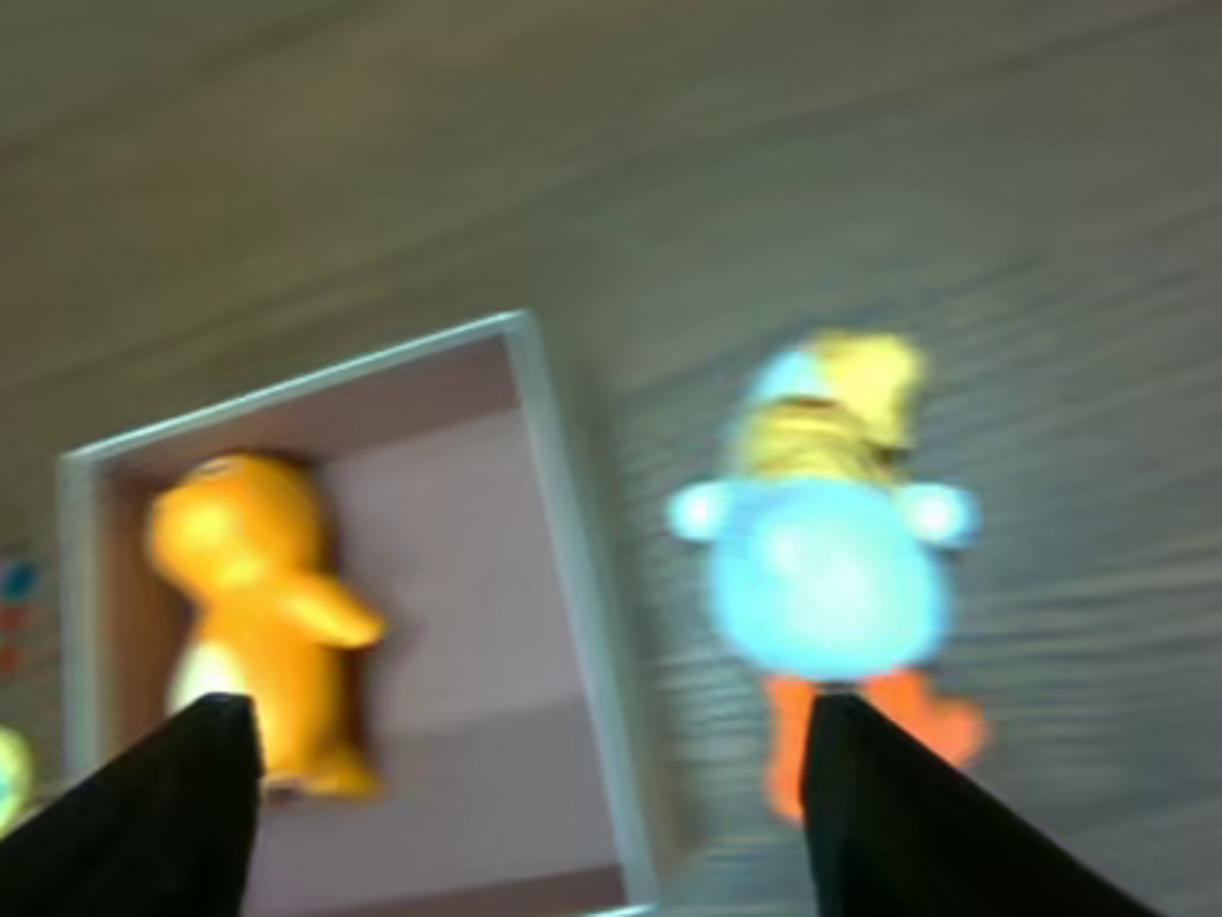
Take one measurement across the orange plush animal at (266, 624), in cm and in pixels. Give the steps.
True span ~ 12.7 cm
Opposite edges: (266, 457), (266, 780)
Span in the image = 780 - 457 = 323 px
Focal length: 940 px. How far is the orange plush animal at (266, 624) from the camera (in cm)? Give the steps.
Distance = focal length * true span / span in the image = 940 * 12.7 / 323 = 37.0 cm
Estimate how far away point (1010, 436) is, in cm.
34.9
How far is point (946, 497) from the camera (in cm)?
31.4
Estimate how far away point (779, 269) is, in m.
0.395
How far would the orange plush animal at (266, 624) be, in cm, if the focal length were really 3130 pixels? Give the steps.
Distance = focal length * true span / span in the image = 3130 * 12.7 / 323 = 123.1 cm
